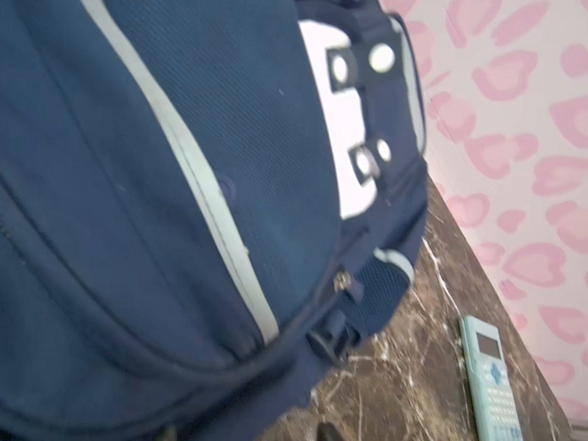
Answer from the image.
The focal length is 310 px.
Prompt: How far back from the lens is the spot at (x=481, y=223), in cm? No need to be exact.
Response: roughly 56 cm

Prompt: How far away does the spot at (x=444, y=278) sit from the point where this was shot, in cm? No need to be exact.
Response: roughly 45 cm

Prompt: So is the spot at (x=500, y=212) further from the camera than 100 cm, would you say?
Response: no

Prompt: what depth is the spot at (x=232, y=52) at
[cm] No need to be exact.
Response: roughly 12 cm

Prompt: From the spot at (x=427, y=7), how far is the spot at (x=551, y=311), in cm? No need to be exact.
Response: roughly 47 cm

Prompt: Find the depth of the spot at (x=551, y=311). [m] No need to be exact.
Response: roughly 0.56 m

